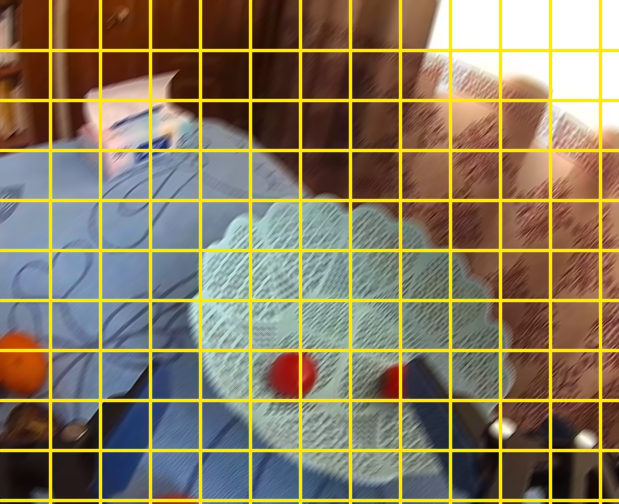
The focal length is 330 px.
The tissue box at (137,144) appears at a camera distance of thirty-three centimetres.
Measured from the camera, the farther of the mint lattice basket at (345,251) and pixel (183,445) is the mint lattice basket at (345,251).
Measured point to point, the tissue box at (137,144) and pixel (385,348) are thirty-three centimetres apart.
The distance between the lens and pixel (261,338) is twenty-one centimetres.
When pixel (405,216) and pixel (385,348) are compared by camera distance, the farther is pixel (405,216).
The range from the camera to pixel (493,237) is forty-six centimetres.
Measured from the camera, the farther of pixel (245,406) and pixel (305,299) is pixel (305,299).
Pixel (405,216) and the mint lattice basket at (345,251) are forty-three centimetres apart.
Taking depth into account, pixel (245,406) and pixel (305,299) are twelve centimetres apart.
